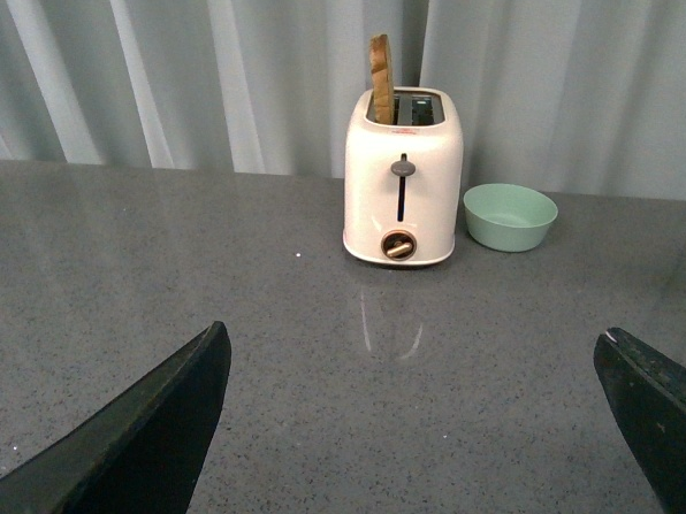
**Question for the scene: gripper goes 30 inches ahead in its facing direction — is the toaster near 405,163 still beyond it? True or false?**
false

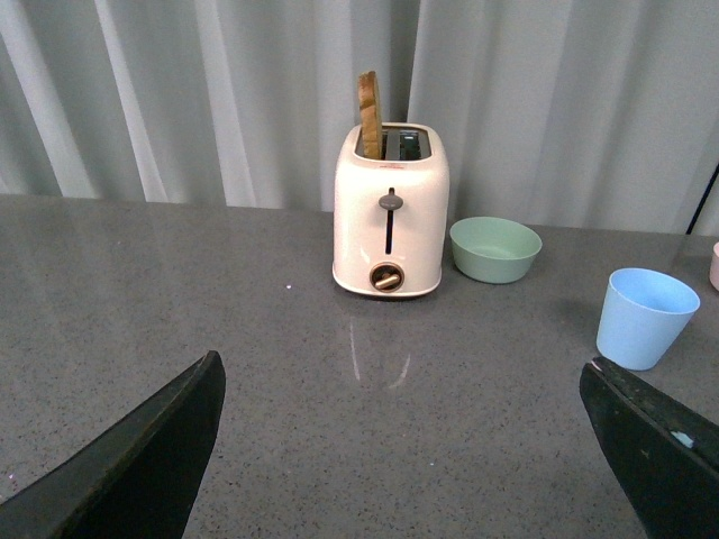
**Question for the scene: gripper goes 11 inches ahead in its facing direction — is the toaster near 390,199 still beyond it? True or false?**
true

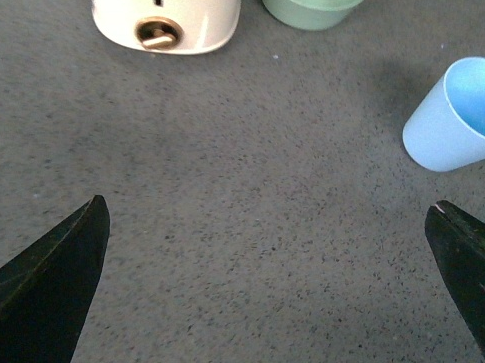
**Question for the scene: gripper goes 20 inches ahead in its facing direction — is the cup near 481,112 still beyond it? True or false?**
false

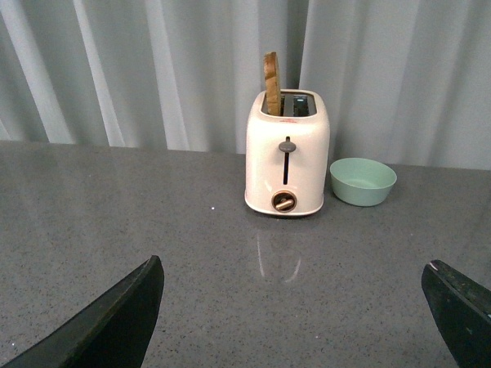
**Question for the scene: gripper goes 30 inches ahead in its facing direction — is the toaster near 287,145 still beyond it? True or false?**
false

